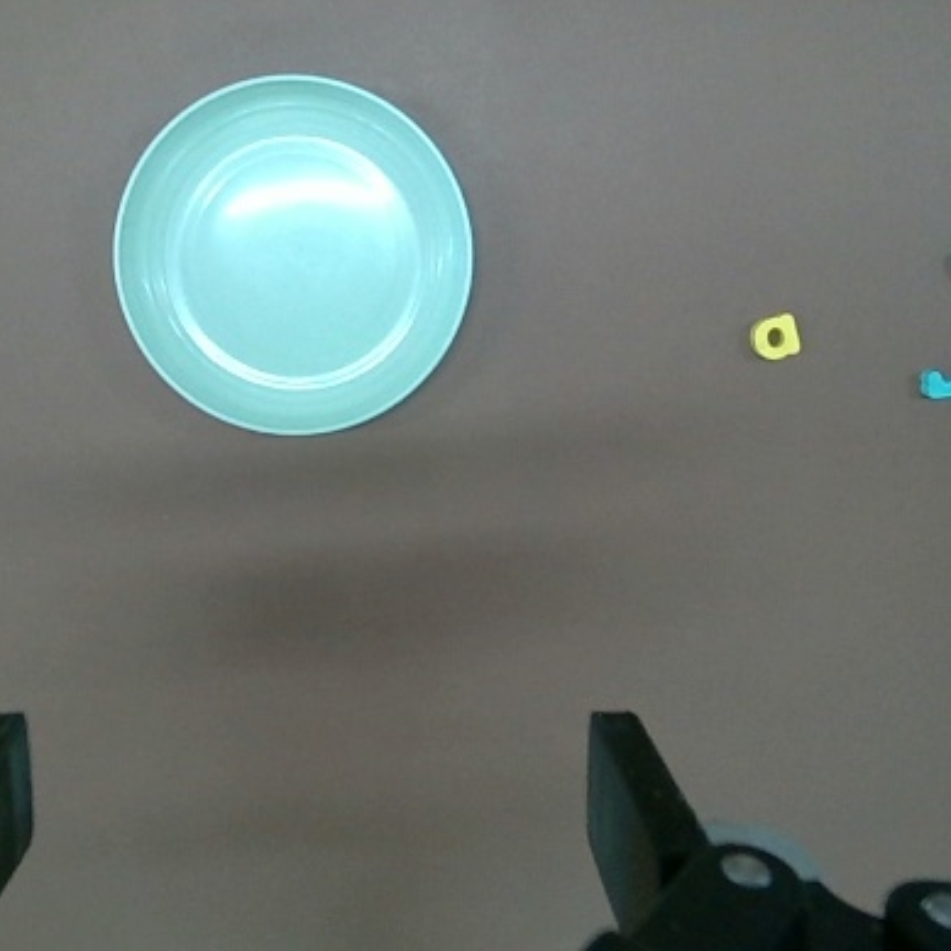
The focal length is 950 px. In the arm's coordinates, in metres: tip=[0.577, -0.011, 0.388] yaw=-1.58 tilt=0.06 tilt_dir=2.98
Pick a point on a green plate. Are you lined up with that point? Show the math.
Green plate: at (292, 231)
Going straight down, the gripper lands at: (360, 387)
Error right in the picture ≈ -0.036 m
Error up in the picture ≈ 0.090 m
Picture right, in the arm's axes = (cos(yaw), sin(yaw)) = (cos(-1.58), sin(-1.58)) = (-0.009, -1.000)
Picture up, in the arm's axes = (-sin(yaw), cos(yaw)) = (1.000, -0.009)
Move = error right × picture right + error up × picture up = -0.036 × (-0.009, -1.000) + 0.090 × (1.000, -0.009) = (0.090, 0.035) m
Target = tip + move = (0.577, -0.011) + (0.090, 0.035) = (0.667, 0.024) m
Length of the move = √(0.090² + 0.035²) = 0.097 m
Lined up (within 0.02 m)? 0.097 ≥ 0.02, so no
